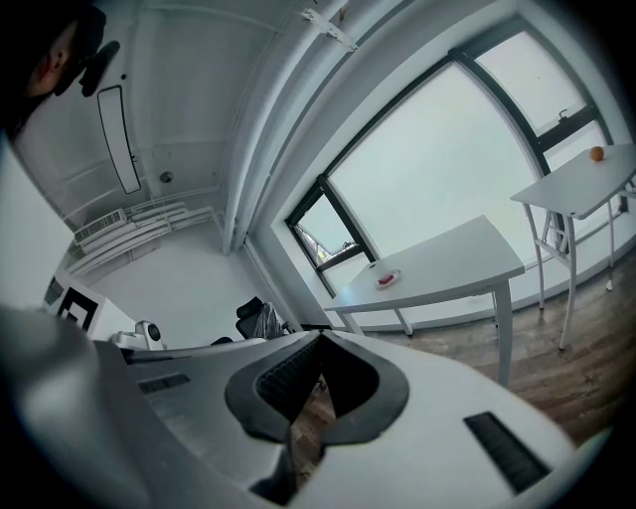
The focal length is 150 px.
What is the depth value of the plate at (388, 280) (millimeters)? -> 665 millimeters
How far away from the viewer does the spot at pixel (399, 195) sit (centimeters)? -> 113.1 centimeters
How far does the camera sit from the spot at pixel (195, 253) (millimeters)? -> 2116 millimeters
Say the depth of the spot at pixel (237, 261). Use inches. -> 97.6 inches
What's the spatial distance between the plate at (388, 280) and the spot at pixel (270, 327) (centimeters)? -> 137.6 centimeters
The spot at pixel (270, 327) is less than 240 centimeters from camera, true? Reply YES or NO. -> YES
